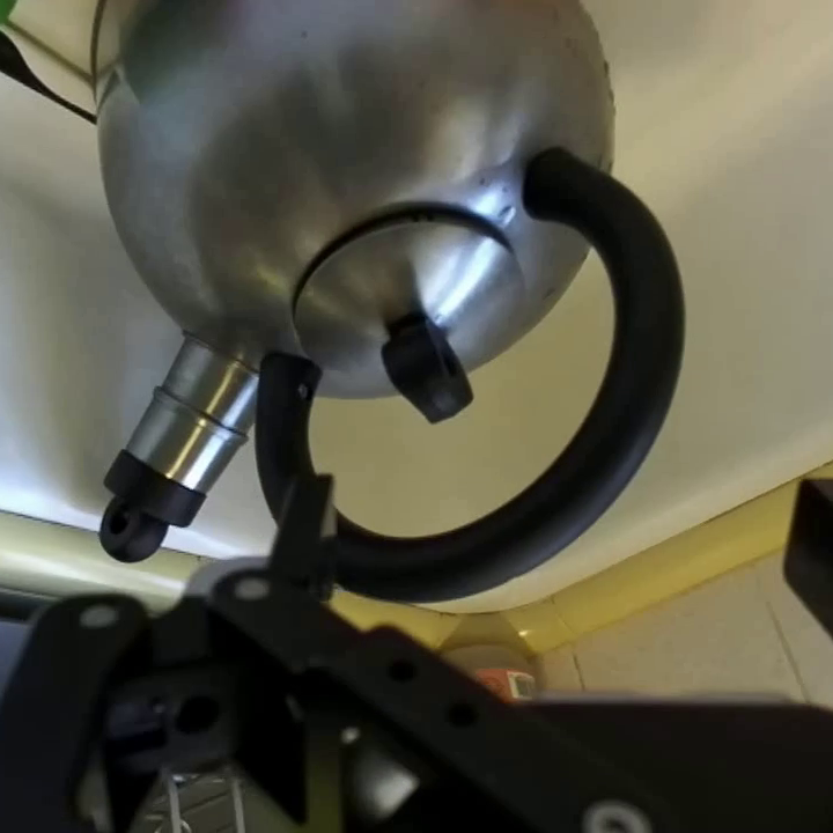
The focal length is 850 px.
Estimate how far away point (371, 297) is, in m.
0.260
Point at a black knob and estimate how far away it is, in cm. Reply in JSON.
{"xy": [426, 369], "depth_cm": 25.3}
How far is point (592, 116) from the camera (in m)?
0.274
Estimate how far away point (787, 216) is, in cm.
38.5
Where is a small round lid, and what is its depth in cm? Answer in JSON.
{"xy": [358, 307], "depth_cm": 26.3}
